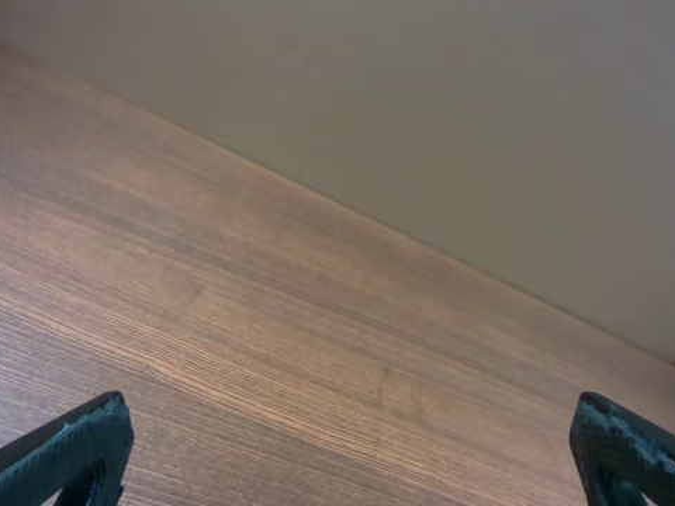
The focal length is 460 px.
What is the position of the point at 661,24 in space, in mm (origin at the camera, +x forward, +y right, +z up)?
(474, 350, 247)

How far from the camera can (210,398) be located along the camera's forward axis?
11.58 inches

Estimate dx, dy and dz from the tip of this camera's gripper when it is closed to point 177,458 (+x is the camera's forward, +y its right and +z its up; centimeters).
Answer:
(15.9, -9.1, -8.0)

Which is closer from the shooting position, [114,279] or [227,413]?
[227,413]

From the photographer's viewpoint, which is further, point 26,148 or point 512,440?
point 26,148

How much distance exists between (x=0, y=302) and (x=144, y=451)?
0.133 m

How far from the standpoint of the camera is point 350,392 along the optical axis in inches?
13.85

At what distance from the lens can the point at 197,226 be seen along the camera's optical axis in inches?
17.37

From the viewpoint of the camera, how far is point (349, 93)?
1.837 ft

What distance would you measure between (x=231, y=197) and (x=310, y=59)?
192 millimetres

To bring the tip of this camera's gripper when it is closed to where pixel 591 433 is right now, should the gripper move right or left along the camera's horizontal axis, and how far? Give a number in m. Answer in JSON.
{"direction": "right", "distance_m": 0.047}

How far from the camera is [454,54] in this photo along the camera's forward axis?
1.706ft

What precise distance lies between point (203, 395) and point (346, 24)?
43.1cm

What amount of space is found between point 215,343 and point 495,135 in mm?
420

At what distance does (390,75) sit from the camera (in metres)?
0.542

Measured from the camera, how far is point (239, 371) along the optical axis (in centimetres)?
32.1

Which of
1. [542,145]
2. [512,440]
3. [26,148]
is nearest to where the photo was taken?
[512,440]

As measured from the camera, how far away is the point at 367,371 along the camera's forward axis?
0.380 metres

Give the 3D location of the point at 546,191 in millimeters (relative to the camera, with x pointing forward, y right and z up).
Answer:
(587, 274, 80)

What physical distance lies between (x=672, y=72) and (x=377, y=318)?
0.435 metres

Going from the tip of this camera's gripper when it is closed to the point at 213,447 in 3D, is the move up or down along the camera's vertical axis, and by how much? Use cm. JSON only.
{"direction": "down", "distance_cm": 8.0}

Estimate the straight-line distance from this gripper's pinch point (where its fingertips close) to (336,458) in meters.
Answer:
0.226

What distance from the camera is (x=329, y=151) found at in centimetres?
60.0

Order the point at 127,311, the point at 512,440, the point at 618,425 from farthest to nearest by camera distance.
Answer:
the point at 512,440 > the point at 127,311 > the point at 618,425

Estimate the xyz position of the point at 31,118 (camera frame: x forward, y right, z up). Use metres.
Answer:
(0.471, -0.310, 0.136)

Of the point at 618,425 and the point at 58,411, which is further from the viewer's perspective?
the point at 58,411

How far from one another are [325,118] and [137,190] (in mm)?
247
